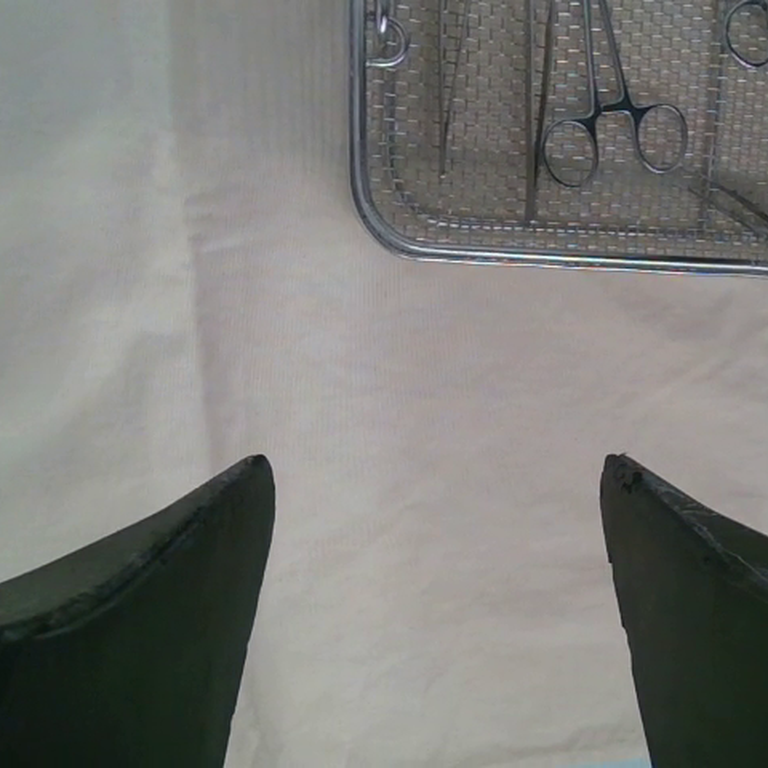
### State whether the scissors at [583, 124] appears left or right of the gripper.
right

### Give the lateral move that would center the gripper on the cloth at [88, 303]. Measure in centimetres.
left: 14.1 cm

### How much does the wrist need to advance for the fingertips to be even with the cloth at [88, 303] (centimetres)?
~12.1 cm

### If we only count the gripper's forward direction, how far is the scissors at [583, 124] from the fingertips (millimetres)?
~207 mm

